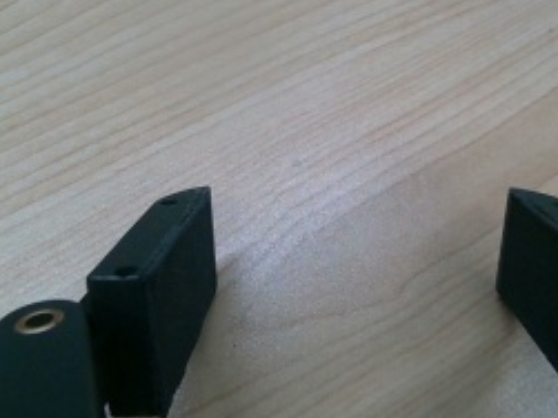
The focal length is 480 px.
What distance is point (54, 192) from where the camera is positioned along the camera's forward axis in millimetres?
133

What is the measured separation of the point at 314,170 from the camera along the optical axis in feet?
0.445

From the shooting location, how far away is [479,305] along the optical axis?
0.117 metres

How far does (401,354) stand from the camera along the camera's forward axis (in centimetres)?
11.2

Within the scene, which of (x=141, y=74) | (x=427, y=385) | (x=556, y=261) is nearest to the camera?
(x=556, y=261)

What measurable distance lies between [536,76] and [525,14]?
30mm

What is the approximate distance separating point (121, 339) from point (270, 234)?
6.2cm

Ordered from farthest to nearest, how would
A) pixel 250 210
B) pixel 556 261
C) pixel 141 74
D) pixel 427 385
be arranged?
pixel 141 74, pixel 250 210, pixel 427 385, pixel 556 261

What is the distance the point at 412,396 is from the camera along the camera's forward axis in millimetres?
107

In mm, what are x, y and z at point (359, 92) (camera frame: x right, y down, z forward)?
(25, -37, 149)

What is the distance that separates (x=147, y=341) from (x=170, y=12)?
13.1 cm

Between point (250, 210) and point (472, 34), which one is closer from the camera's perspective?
point (250, 210)

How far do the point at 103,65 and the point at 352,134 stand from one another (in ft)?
0.268

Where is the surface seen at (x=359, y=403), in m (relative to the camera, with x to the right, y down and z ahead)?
(0.018, 0.043, 0.107)

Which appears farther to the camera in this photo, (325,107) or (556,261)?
(325,107)

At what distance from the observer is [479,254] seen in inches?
4.84

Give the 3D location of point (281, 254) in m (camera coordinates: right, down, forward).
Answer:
(0.001, 0.012, 0.124)

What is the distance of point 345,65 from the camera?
0.154 metres

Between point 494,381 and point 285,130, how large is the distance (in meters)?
0.086

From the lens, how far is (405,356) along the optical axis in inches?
4.38

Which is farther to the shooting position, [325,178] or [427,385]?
[325,178]

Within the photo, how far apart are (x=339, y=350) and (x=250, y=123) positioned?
70mm

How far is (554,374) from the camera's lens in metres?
0.108
